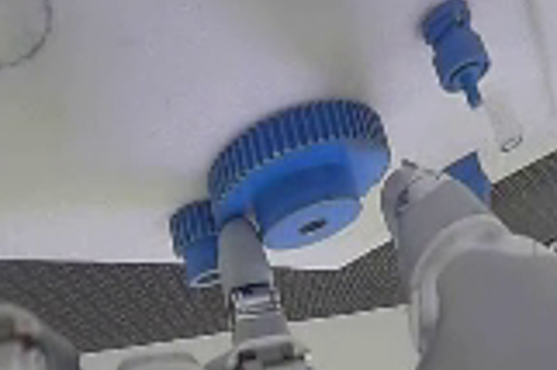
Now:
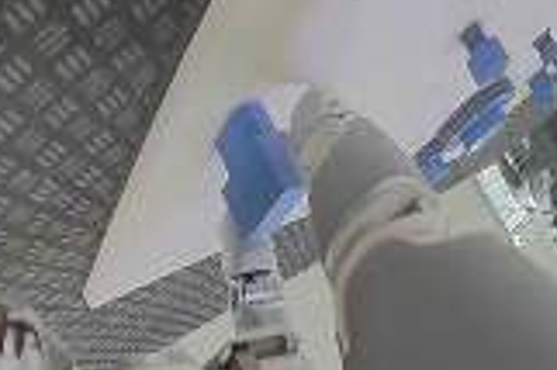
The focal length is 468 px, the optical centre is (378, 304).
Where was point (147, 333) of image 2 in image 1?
out of view
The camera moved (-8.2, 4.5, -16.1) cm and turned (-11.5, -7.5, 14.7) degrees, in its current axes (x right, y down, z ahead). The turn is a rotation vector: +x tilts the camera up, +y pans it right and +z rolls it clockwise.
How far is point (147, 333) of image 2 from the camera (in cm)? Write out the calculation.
Same point in image 1: out of view, so can't triangulate
Estimated depth ≈ 25.7 cm
